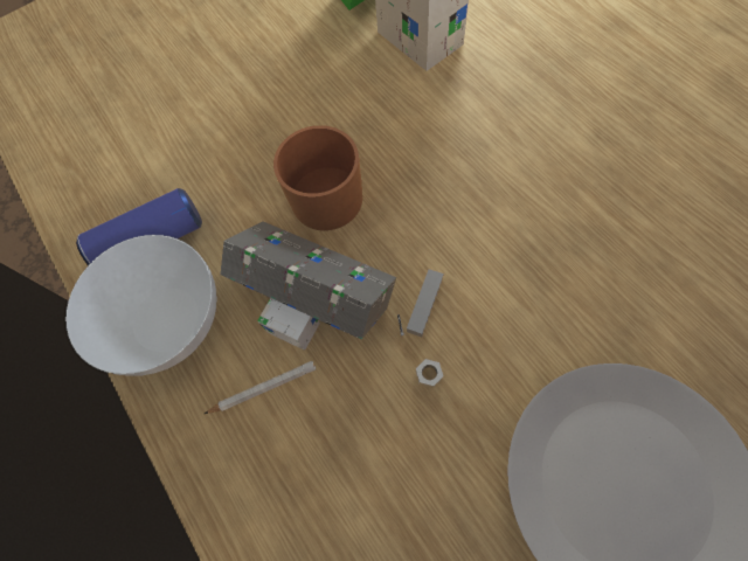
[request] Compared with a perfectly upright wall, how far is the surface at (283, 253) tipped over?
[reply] 49°.
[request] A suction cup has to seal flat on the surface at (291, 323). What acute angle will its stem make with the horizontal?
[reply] 90°.
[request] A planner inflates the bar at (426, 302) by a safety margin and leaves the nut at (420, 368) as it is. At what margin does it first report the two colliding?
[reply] 28 mm.
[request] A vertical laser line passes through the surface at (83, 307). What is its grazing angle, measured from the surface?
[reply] 16°.
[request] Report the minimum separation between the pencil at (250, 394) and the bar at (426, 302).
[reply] 108 mm.
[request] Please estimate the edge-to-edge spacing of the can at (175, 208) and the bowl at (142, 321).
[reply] 14 mm.
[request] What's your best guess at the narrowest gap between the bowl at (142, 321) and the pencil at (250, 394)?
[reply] 59 mm.
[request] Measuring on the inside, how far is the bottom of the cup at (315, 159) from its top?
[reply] 73 mm.
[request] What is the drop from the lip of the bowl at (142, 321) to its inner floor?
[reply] 62 mm.
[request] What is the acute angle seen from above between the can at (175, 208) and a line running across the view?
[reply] 28°.
